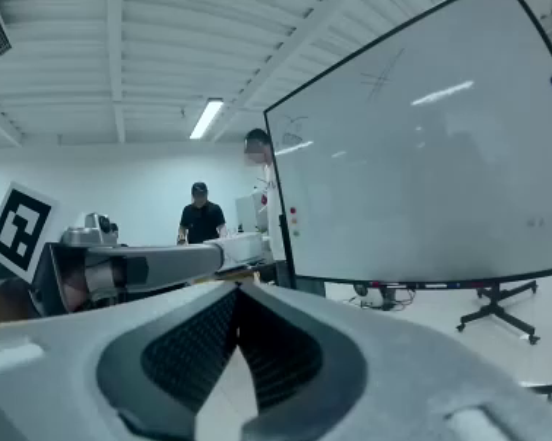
Give me the depth of the board at (428, 164). Answer in m.

0.65

Give me the depth of the surface at (311, 124). Answer in m.

0.92

Give me the depth of the surface at (63, 168). Answer in m.

2.51

Give me the depth of the surface at (311, 76). Answer in m.

2.72

Give me the depth of the surface at (294, 127). Answer in m.

0.98

Give me the depth of the surface at (171, 193). Answer in m.

3.60

ok so the surface at (243, 3) and the surface at (332, 48), which one is further away from the camera in this shot

surface at (332, 48)

